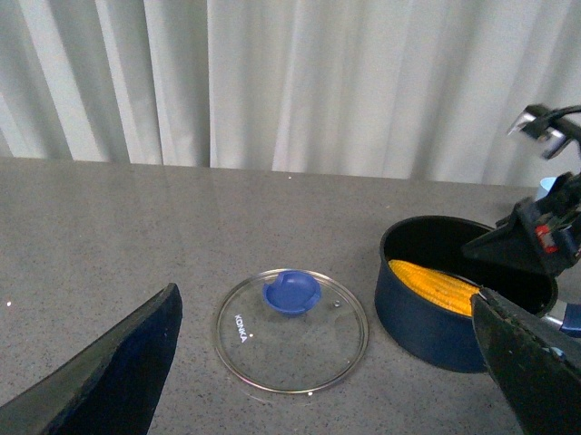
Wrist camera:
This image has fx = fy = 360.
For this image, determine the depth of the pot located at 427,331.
343mm.
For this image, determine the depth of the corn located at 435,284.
389mm.
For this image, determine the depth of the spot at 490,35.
578mm.
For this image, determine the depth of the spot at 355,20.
596mm.
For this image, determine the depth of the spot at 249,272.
481mm.
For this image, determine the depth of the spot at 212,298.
438mm.
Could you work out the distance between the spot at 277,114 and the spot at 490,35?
376mm.
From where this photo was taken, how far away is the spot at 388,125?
679mm.
